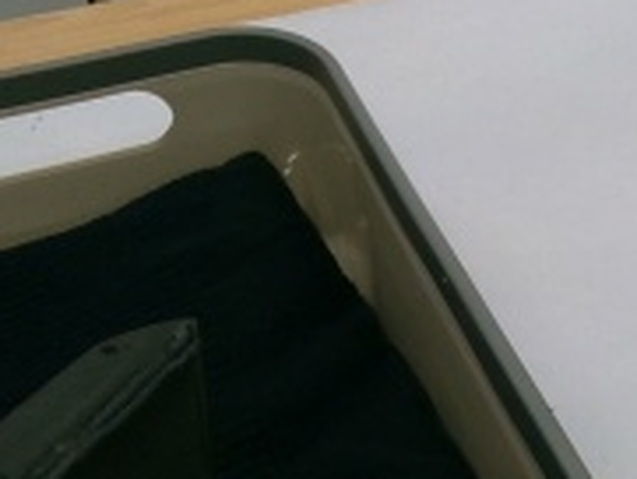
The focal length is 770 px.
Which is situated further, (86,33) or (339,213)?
(86,33)

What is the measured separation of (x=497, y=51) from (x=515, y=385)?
0.950 feet

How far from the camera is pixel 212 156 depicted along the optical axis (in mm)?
297

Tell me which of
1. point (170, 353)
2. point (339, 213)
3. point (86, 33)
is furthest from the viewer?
point (86, 33)

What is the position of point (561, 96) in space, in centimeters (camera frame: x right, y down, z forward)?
(12.3, -7.2, 37.8)

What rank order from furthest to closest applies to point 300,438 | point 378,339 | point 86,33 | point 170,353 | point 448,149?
point 86,33
point 448,149
point 378,339
point 300,438
point 170,353

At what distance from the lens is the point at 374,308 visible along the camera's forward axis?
0.905ft

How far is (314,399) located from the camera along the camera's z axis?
216 mm

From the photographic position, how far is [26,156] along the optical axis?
1.270 feet

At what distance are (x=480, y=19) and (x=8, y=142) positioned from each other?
25.1cm

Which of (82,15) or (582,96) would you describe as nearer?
(582,96)

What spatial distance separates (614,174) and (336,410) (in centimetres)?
19.5

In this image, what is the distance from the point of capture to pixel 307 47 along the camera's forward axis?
0.265 m

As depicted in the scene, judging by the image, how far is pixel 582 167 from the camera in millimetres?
340

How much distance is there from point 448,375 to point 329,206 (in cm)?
12.0

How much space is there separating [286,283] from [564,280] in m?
0.117

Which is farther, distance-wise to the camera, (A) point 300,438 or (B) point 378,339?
(B) point 378,339

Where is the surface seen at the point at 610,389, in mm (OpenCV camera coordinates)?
(104, 53, 256)

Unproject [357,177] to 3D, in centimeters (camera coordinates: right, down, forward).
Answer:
(1.4, -2.0, 25.5)

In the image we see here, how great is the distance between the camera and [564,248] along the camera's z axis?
30.6 centimetres

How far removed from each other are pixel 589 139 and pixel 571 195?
0.136 ft

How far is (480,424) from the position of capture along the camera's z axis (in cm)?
17.8

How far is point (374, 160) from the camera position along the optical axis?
0.738 feet
